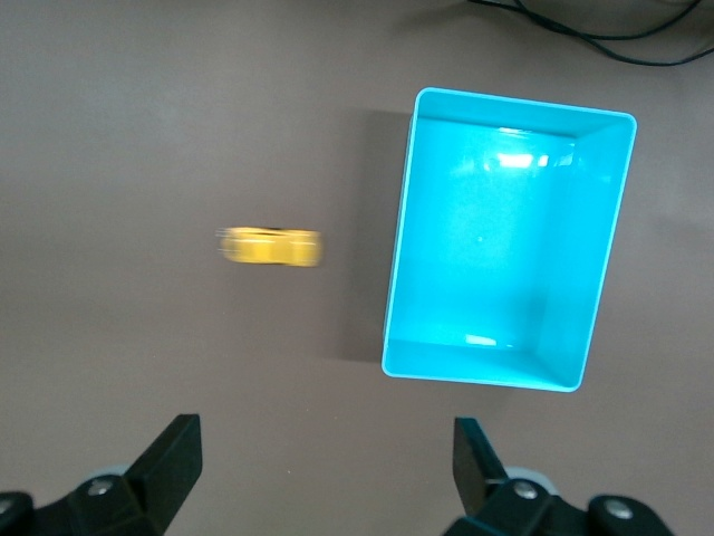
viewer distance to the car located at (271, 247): 54.3 cm.
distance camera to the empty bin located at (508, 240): 58.0 cm.
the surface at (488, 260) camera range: 58.4 cm.
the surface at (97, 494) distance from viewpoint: 10.3 cm.
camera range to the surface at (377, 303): 59.1 cm.
